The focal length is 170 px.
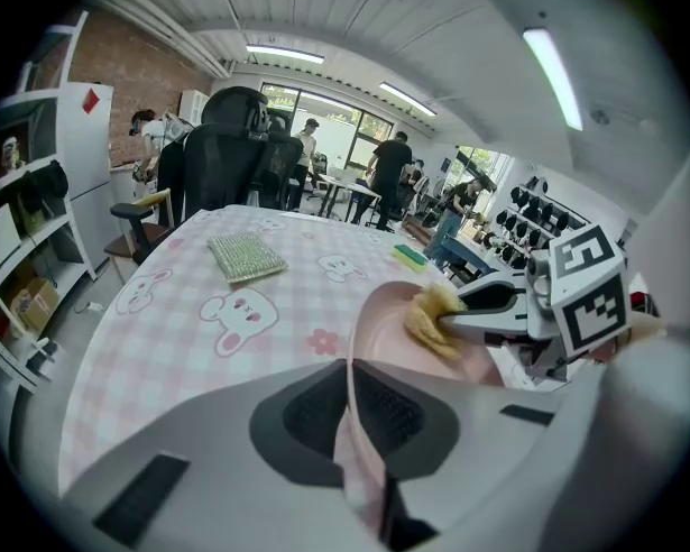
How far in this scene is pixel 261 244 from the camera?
265 mm

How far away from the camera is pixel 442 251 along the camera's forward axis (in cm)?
191.1

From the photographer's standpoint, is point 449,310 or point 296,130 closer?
point 449,310

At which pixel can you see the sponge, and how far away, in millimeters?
[432, 320], 180 millimeters

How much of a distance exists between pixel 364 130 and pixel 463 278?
4174 mm

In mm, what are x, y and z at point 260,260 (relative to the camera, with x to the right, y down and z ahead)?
(-124, -22, 234)

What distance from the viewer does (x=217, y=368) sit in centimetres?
11.8

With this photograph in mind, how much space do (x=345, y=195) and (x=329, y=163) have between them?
200.2cm

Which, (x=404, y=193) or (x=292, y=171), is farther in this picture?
(x=404, y=193)

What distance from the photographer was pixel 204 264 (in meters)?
0.21

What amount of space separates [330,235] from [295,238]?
3.79 inches

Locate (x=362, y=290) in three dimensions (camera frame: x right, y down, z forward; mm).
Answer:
(29, 23, 274)

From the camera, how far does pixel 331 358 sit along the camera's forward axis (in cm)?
16.5

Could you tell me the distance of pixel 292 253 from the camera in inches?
11.70

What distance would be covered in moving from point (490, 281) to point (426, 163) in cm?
533.9

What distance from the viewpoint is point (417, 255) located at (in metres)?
0.42

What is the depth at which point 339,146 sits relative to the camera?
361.8 centimetres

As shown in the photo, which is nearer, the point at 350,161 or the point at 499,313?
the point at 499,313
